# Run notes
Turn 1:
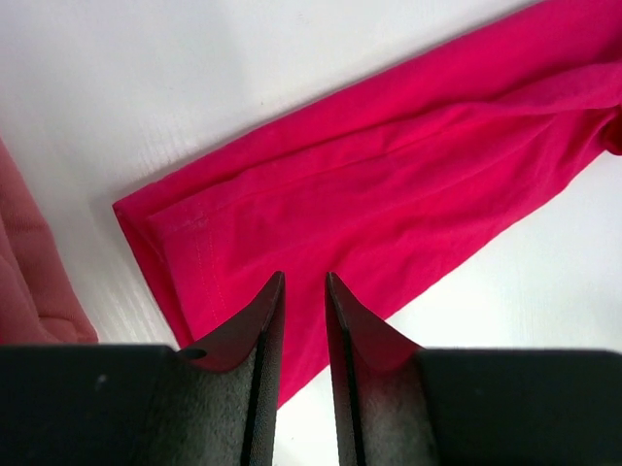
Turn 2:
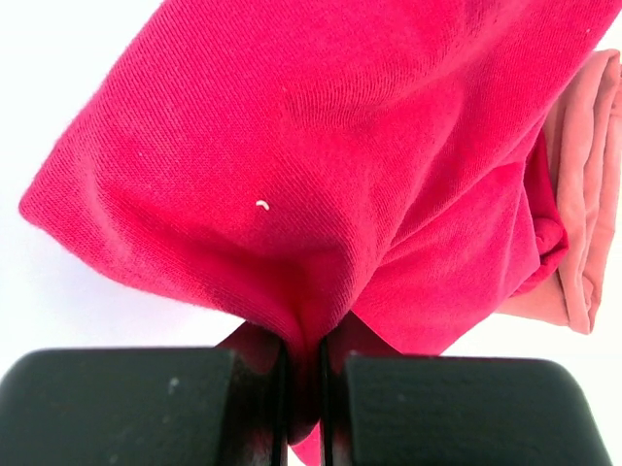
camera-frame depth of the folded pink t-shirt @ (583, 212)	26.1 cm
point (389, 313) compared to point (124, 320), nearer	point (389, 313)
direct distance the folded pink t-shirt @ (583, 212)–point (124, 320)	30.7 cm
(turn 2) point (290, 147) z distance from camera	8.6 cm
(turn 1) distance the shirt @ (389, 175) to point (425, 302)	11.7 cm
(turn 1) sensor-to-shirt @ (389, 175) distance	25.1 cm
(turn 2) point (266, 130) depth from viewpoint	8.5 cm
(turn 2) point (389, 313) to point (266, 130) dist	9.4 cm
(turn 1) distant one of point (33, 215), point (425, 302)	point (425, 302)
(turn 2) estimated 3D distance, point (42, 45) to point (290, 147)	17.7 cm
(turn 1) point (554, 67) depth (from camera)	31.5 cm
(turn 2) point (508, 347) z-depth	33.8 cm
